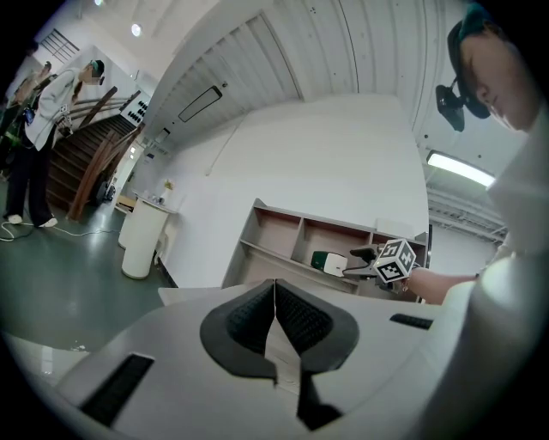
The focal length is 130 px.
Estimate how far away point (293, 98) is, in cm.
136.6
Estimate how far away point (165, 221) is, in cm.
112.5
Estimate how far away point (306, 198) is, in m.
0.79
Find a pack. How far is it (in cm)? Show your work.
Pixel: (328, 263)
Edge pixels: (325, 273), (331, 252)
Size in the image = sqrt((331 - 325)**2 + (273 - 252)**2) = 22 px
Physical size ~ 7.8 cm
Distance = focal length * physical size / size in the image = 130 * 7.8 / 22 = 46.1 cm
